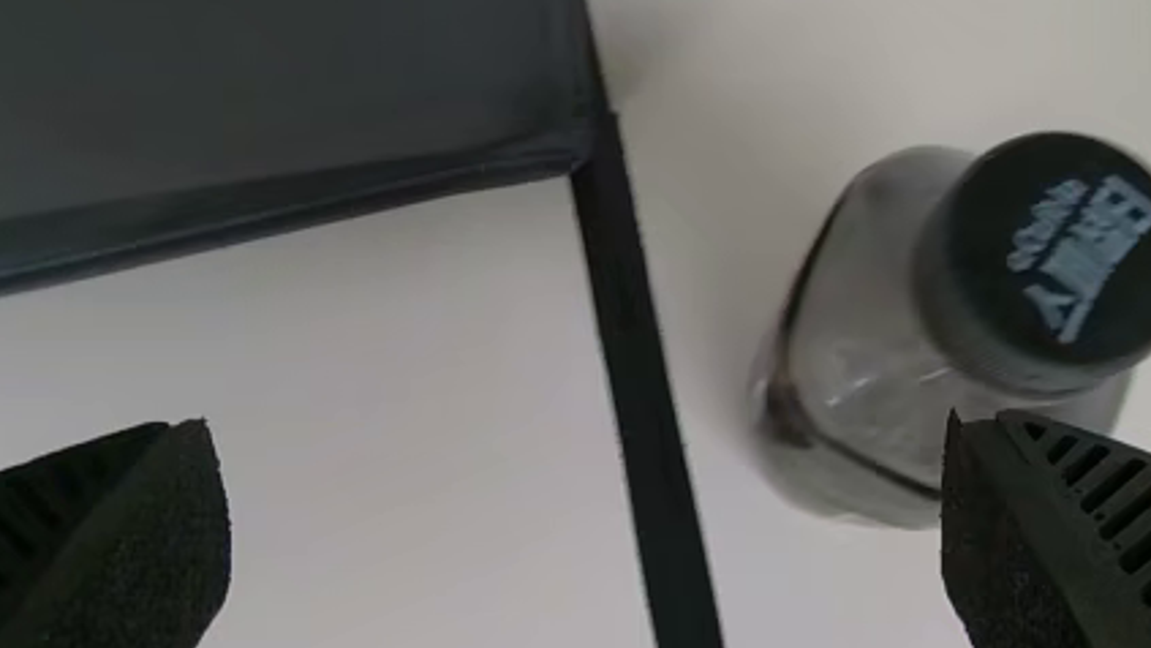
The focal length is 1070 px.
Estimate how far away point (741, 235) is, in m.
0.334
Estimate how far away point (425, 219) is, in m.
0.331
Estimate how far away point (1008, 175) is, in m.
0.164
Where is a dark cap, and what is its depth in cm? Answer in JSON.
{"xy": [1054, 257], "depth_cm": 16.1}
